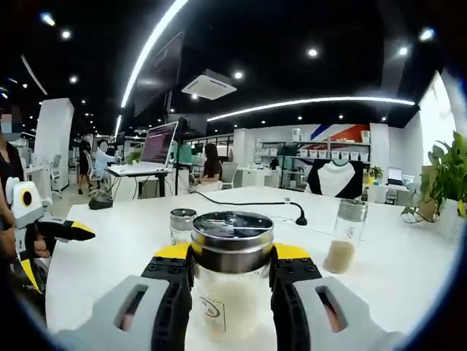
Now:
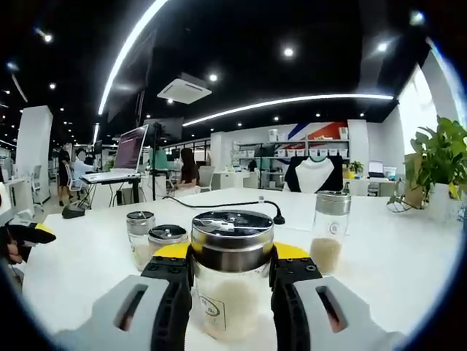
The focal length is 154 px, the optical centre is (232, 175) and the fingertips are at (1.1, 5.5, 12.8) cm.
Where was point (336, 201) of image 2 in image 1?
[355, 209]
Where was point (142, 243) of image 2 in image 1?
[184, 238]
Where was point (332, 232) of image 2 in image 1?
[349, 236]
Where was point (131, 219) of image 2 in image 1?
[175, 216]
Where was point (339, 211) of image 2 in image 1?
[357, 218]
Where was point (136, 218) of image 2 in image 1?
[180, 215]
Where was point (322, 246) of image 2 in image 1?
[339, 248]
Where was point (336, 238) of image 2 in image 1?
[351, 242]
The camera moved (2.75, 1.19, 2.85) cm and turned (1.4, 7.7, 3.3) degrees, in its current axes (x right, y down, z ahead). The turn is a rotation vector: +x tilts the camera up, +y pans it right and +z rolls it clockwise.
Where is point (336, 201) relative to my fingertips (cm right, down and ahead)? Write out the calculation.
Match in image 1: (355, 209)
Lens distortion: too large to triangulate
Depth by eye ≈ 16.1 cm
Right of the camera ≈ 13.2 cm
Down from the camera ≈ 3.3 cm
From the fingertips = (right, down, depth) - fingertips = (13.2, 3.3, 16.1) - (1.1, 5.5, 12.8) = (12.1, -2.2, 3.3) cm
Would closing now pinch that exact spot? no
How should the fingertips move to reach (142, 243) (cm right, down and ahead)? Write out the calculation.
Match in image 1: (184, 238)
Lens distortion: too large to triangulate
Depth by eye ≈ 16.5 cm
Right of the camera ≈ -11.9 cm
Down from the camera ≈ 9.0 cm
From the fingertips = (right, down, depth) - fingertips = (-11.9, 9.0, 16.5) - (1.1, 5.5, 12.8) = (-13.0, 3.5, 3.7) cm
Would closing now pinch that exact spot? no
